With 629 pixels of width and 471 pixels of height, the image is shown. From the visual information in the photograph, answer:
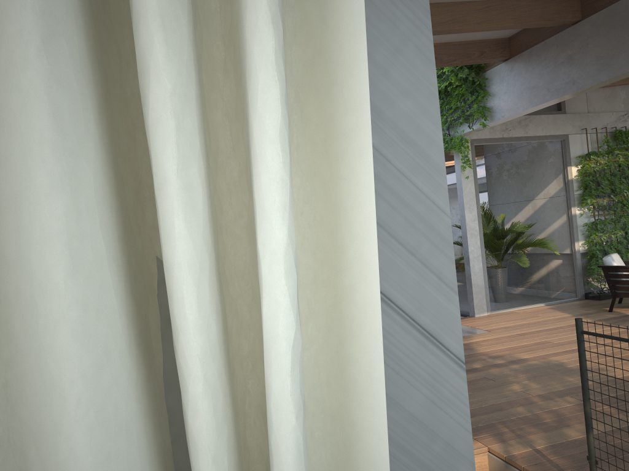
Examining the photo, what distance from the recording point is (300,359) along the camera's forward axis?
56cm

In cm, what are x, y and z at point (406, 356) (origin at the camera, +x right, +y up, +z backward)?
(13, -17, -77)

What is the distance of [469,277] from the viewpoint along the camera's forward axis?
814cm

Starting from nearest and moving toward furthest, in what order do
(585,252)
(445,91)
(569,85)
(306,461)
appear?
(306,461)
(569,85)
(445,91)
(585,252)

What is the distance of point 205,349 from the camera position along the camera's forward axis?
21.3 inches

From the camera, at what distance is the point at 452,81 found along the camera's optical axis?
287 inches

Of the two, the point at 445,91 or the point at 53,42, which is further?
the point at 445,91

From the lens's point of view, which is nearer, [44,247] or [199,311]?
[44,247]

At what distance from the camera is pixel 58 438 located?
498mm

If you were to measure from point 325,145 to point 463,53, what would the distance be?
21.6 ft

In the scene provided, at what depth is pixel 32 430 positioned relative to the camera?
521 mm

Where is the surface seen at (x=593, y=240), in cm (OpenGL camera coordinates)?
(439, -8, -859)

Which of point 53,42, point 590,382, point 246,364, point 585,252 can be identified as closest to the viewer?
point 53,42

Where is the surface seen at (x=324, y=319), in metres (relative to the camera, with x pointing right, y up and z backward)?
(0.01, -0.10, -0.66)

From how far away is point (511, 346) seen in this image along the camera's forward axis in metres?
6.05

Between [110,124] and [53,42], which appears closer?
[53,42]

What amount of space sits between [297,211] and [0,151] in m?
0.31

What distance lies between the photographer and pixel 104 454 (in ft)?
1.65

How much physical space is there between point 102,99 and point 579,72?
20.4 ft

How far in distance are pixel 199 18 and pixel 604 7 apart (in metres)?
6.00

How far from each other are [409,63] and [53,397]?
0.61 metres

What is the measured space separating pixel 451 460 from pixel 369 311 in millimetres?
327

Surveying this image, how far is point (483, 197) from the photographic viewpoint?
8256mm
